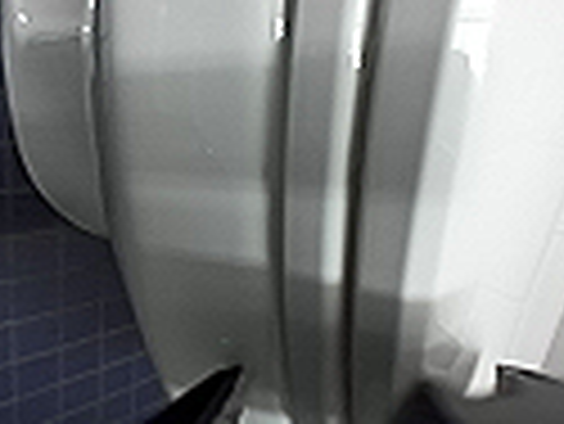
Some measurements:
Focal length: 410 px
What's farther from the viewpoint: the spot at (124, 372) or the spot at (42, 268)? spot at (124, 372)
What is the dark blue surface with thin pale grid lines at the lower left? A tiled floor
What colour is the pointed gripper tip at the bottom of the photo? Black
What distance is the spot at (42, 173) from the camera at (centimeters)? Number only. 42.5
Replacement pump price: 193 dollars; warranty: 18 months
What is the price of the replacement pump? The replacement pump costs 193 dollars.
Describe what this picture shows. A close view of smooth, shiny, pale grey-white curved surfaces, with a dark blue tiled floor on the left, a white wall on the right and dark gripper parts along the bottom edge.
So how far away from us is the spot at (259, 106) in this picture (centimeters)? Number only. 9.4
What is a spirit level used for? A spirit level is used to check whether a surface is perfectly horizontal or vertical.
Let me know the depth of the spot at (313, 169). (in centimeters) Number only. 8.9
